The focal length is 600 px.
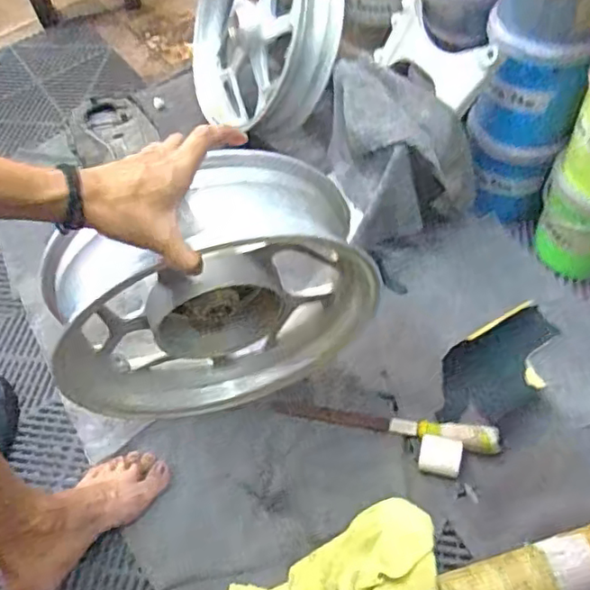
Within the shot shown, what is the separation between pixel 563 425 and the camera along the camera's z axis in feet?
2.664

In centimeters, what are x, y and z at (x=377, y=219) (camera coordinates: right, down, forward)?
(12.9, -11.8, 92.5)

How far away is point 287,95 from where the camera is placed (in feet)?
3.323

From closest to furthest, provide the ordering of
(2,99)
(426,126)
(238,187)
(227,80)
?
(238,187)
(426,126)
(227,80)
(2,99)

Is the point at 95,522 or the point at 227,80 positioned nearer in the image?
the point at 95,522

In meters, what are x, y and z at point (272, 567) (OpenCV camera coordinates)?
(-0.028, 0.337, 0.744)

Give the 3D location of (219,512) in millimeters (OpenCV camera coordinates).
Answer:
(-100, 289, 794)

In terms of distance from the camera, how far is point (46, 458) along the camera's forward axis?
85.6cm

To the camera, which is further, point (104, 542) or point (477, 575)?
point (104, 542)

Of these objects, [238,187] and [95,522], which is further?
[95,522]

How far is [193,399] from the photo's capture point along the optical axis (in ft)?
2.532

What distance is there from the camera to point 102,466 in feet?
2.683

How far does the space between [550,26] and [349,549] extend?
69.1 cm

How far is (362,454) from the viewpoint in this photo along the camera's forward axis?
2.662 ft

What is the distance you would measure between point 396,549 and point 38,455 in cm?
51.9

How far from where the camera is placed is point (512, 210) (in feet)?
3.265

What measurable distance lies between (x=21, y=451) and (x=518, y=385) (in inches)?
28.31

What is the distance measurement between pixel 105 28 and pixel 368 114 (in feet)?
2.822

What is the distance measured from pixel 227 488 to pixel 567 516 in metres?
0.434

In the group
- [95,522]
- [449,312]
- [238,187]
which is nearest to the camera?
[238,187]

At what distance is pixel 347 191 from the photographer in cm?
98.6

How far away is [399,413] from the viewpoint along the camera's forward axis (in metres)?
0.840

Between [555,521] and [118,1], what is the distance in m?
1.629
